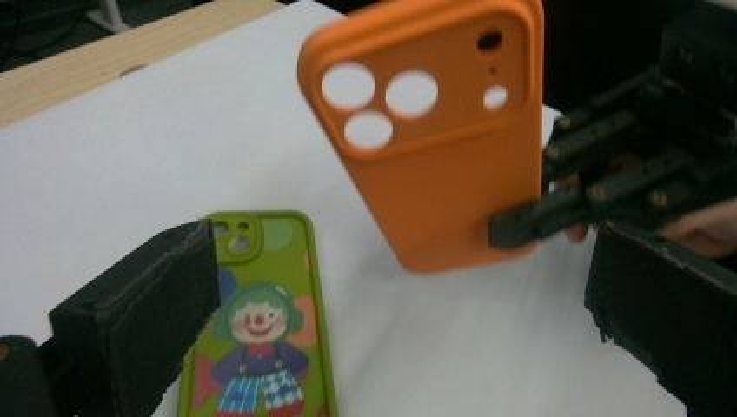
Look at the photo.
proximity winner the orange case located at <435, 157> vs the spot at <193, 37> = The orange case located at <435, 157>
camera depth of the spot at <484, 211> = 17.1 cm
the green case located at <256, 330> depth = 20.7 cm
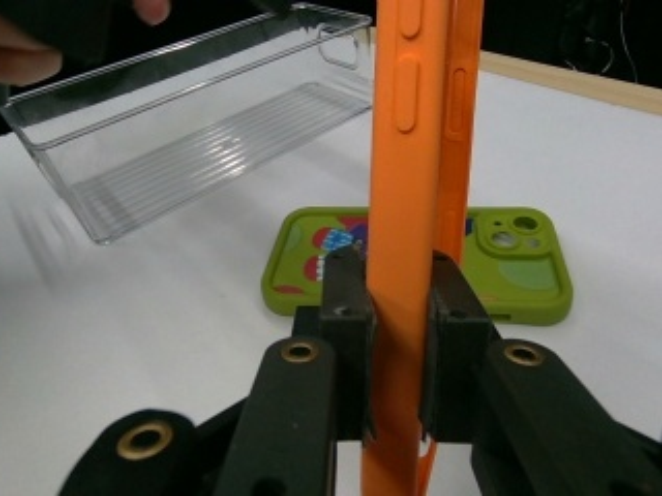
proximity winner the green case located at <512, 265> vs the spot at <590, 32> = The green case located at <512, 265>
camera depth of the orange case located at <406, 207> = 7.1 cm
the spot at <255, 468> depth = 4.7 cm
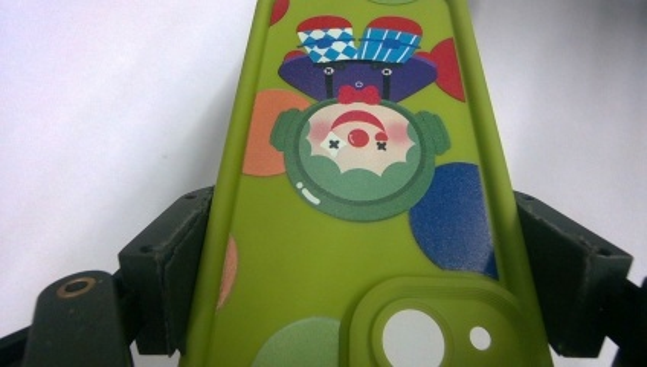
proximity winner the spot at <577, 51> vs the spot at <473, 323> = The spot at <473, 323>
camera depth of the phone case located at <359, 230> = 7.3 cm
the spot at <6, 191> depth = 15.6 cm
